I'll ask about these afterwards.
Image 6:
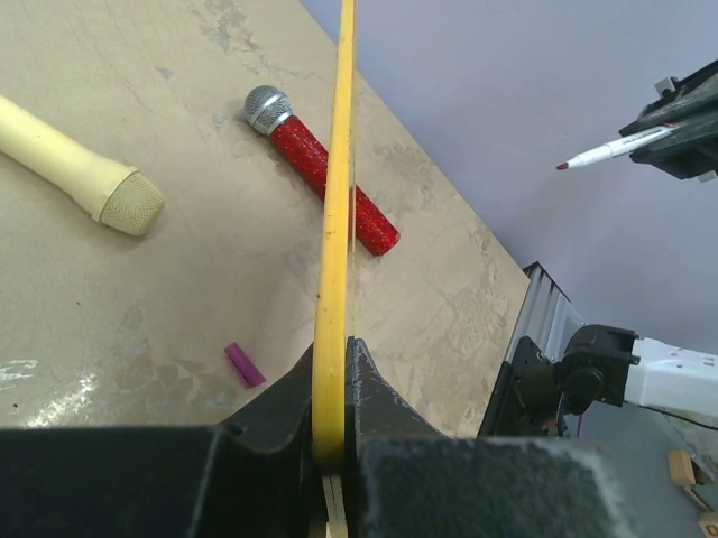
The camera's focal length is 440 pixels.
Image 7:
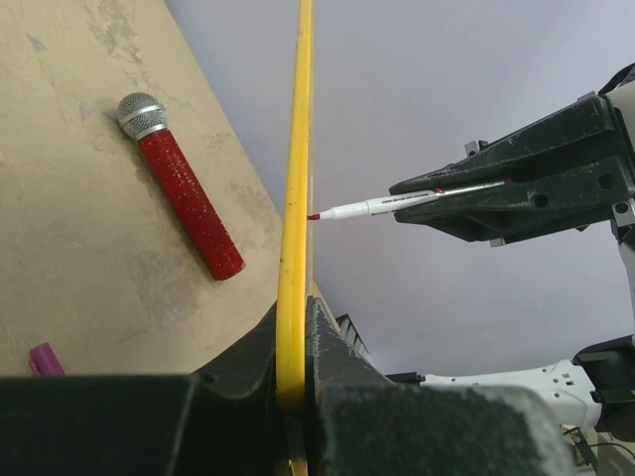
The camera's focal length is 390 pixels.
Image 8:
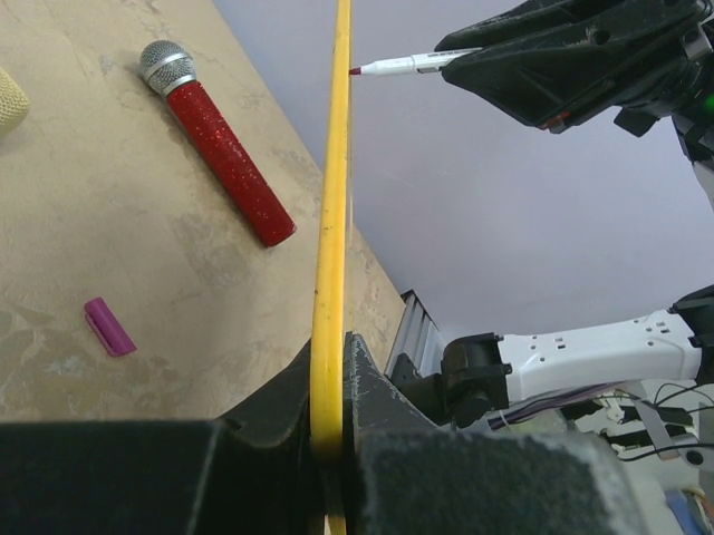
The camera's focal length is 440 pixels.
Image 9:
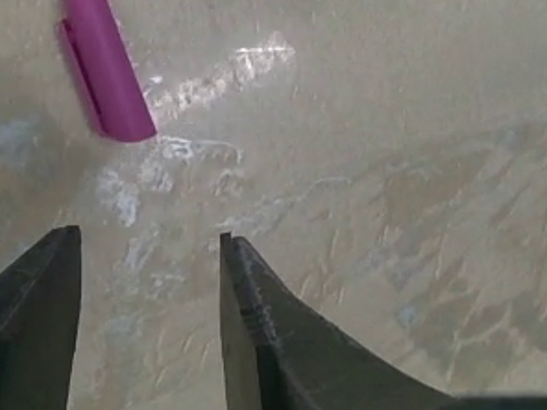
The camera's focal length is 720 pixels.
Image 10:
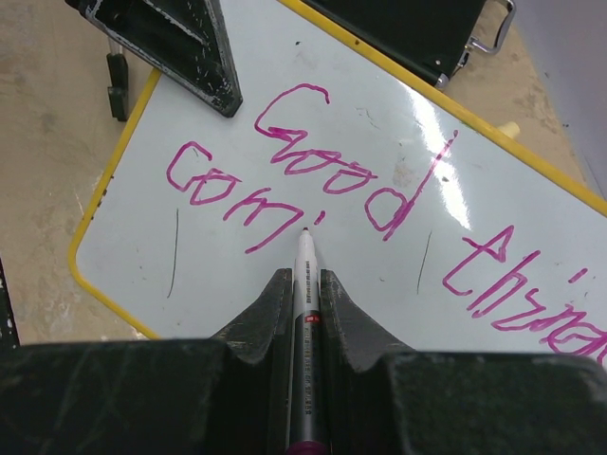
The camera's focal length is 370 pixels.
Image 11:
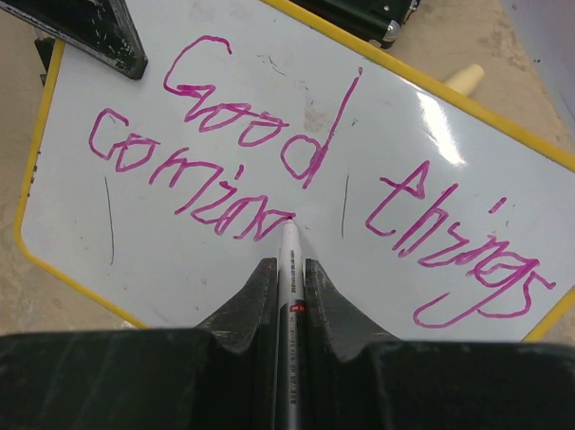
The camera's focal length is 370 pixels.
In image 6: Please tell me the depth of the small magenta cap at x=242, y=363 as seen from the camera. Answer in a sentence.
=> That's 35.2 cm.
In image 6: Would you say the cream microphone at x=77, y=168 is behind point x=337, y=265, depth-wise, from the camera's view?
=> Yes.
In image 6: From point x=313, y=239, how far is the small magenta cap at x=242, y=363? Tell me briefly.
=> Approximately 17.1 cm.
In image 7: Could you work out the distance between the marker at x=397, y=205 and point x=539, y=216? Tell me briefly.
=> 8.9 cm or so.
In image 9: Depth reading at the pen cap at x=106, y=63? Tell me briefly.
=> 17.6 cm.
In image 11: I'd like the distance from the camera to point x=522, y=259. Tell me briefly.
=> Approximately 17.6 cm.
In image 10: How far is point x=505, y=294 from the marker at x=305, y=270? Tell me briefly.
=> Roughly 11.4 cm.
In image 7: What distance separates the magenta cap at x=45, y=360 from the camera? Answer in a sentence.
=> I'd estimate 25.6 cm.
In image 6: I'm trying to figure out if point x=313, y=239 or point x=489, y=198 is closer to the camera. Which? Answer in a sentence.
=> It looks like point x=313, y=239 is nearer.
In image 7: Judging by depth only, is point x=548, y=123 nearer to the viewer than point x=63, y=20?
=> Yes.
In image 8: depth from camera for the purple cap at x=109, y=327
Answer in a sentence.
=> Its depth is about 27.8 cm.
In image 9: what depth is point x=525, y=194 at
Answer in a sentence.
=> It's about 25.8 cm away.
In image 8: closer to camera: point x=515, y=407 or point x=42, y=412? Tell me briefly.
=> Point x=42, y=412, by the look of it.
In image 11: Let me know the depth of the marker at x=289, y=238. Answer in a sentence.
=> I'd say 16.2 cm.
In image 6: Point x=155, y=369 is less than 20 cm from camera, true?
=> No.
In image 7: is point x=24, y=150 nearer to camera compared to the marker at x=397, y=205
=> No.
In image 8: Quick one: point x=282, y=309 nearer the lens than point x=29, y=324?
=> No.
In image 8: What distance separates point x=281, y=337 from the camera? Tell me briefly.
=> 43.8 cm or so.
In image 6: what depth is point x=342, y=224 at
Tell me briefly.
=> Roughly 10.3 cm from the viewpoint.
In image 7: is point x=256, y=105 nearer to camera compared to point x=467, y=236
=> No.
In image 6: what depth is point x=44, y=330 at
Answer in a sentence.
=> It's 28.5 cm away.
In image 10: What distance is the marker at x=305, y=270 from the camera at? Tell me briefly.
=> 14.0 cm or so.
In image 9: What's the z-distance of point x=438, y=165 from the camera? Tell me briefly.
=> Close to 23.9 cm.
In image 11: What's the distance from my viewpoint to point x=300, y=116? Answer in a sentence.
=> Point x=300, y=116 sits about 18.5 cm away.
